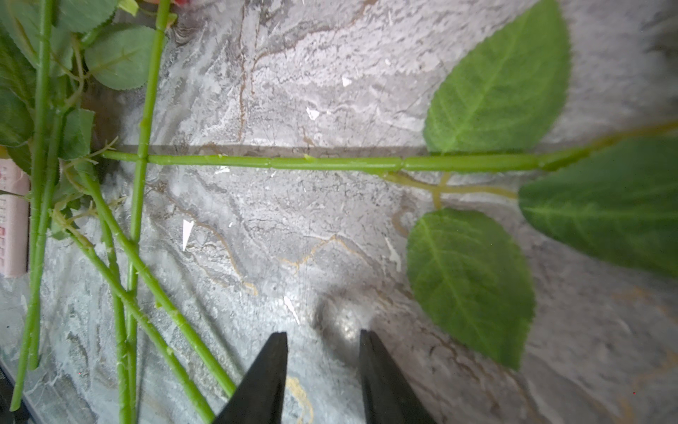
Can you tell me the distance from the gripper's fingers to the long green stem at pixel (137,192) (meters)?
Estimated at 0.142 meters.

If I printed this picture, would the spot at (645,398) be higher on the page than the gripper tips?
No.

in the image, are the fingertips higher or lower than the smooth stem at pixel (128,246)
In the image, the fingertips appear lower than the smooth stem at pixel (128,246).

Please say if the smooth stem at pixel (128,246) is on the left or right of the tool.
Left.

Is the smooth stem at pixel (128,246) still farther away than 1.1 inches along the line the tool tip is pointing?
yes

